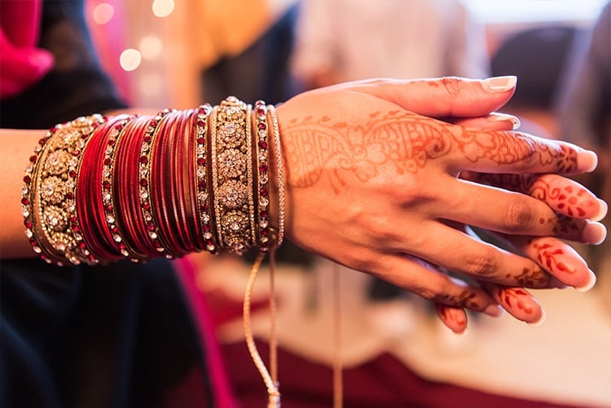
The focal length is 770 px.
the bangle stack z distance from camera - 327mm
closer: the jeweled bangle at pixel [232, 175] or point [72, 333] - the jeweled bangle at pixel [232, 175]
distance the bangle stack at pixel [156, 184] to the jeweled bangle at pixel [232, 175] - 33mm
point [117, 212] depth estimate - 330mm
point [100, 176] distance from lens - 329mm
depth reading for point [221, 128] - 330mm
